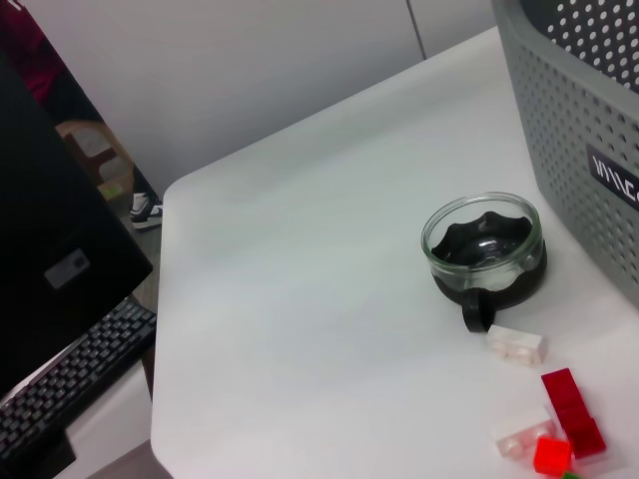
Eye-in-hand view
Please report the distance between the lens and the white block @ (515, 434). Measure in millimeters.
311 millimeters
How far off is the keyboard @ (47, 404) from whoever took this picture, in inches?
30.9 inches
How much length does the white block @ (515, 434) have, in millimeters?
31 millimeters
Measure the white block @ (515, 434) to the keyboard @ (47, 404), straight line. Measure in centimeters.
66.6 centimeters
